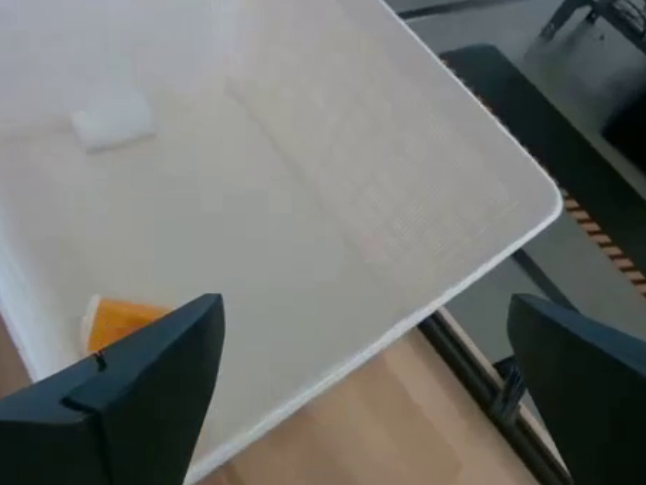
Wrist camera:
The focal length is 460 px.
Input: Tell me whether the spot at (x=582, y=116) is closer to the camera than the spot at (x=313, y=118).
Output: no
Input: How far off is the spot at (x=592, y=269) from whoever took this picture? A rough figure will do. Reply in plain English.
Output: From the viewpoint of this photo, the spot at (x=592, y=269) is 1.81 metres away.
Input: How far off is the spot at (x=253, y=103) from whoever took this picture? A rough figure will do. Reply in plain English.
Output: The z-distance from the camera to the spot at (x=253, y=103) is 0.52 metres.
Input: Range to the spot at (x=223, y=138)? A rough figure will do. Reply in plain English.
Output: Relative to the camera, the spot at (x=223, y=138) sits at a depth of 0.51 metres.
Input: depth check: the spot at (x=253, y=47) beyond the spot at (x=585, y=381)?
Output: yes
